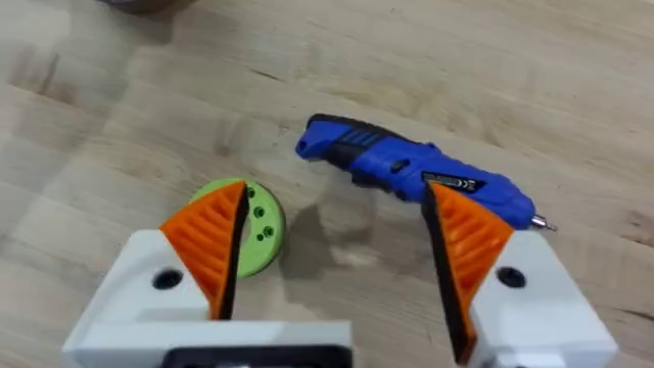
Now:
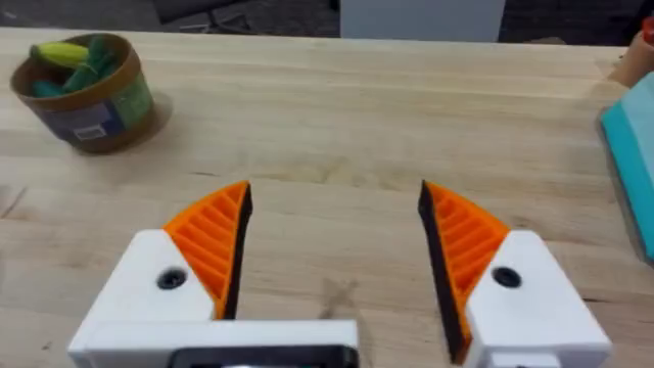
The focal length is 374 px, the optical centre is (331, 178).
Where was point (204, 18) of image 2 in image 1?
out of view
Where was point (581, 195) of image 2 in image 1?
out of view
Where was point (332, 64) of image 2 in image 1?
out of view
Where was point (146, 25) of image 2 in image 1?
out of view
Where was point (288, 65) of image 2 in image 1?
out of view
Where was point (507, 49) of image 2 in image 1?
out of view
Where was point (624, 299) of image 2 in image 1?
out of view
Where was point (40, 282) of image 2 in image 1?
out of view
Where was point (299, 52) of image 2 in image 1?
out of view
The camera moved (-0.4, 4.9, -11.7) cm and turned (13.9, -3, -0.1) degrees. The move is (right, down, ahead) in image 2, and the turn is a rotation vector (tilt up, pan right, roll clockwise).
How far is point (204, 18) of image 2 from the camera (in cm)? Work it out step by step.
Match in image 1: out of view, so can't triangulate
Depth by eye ≈ 178.2 cm
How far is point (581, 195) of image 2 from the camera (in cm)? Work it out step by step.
Match in image 1: out of view, so can't triangulate
Depth by eye ≈ 32.0 cm
